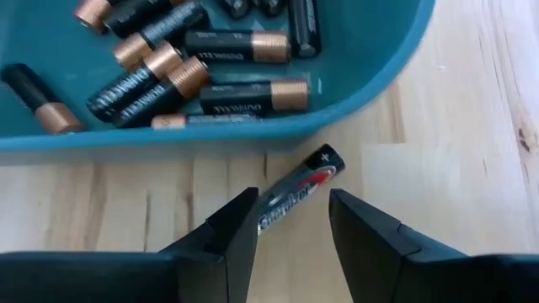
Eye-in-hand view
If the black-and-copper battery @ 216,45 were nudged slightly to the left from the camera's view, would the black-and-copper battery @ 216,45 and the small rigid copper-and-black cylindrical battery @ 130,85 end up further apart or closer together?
closer together
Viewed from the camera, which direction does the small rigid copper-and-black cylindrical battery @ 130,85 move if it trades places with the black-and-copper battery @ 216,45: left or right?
right
